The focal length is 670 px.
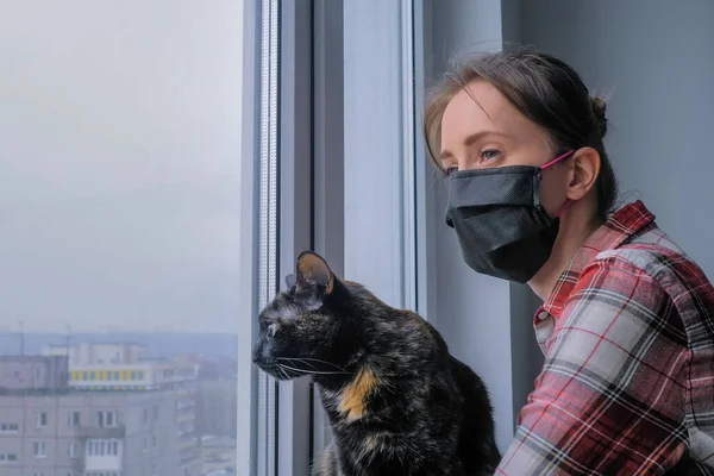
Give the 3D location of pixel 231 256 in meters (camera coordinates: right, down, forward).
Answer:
(-0.17, 0.02, 0.90)

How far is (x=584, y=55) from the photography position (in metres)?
1.75

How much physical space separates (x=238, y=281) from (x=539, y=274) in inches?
15.9

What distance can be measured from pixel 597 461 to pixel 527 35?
1.40 meters

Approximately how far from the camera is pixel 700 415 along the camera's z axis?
0.64 metres

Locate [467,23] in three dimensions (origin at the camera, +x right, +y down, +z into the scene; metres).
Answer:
(0.25, -0.48, 1.49)

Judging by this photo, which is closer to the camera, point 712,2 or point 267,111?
point 267,111

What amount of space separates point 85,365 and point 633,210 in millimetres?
643

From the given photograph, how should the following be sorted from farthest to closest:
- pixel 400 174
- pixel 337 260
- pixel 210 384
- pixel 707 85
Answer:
pixel 707 85, pixel 400 174, pixel 337 260, pixel 210 384

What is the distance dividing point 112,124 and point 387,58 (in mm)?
729

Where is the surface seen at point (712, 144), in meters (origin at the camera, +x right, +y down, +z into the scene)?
(0.88, -0.23, 1.66)

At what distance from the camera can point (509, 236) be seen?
0.84 metres

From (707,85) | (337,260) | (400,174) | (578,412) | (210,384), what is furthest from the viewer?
(707,85)

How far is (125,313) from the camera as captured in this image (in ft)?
2.30

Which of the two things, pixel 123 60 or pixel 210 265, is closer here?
pixel 123 60

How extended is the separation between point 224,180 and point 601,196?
506 millimetres

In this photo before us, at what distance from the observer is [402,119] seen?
135 centimetres

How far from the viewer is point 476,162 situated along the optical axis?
850 mm

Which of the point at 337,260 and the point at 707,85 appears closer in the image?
the point at 337,260

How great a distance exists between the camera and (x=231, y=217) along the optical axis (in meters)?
0.90

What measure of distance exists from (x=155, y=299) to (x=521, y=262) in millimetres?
457

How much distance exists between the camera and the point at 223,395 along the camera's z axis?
0.86 metres

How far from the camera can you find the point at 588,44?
69.0 inches
